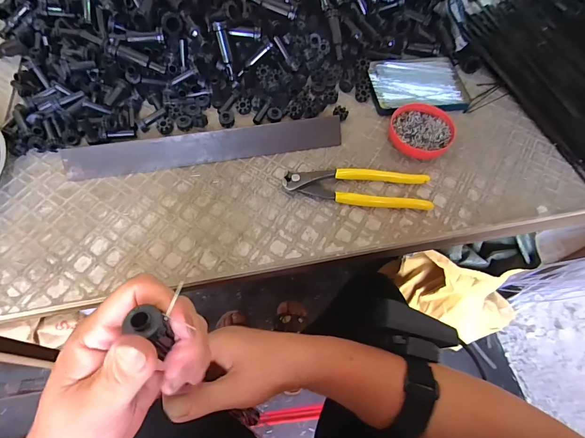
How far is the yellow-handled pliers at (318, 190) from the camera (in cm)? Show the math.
Edges: (285, 173), (428, 181)
True span across the view: about 16.2 cm
Apparent span = sqrt((428 - 285)^2 + (181 - 173)^2) = 143 px
Focal length: about 340 px
Distance = focal length * true span / apparent span = 340 * 16.2 / 143 = 38.5 cm
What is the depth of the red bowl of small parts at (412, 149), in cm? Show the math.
Edges: (388, 131), (455, 131)
True span across the view: about 8.4 cm
Apparent span = 455 - 388 = 67 px
Distance = focal length * true span / apparent span = 340 * 8.4 / 67 = 42.6 cm
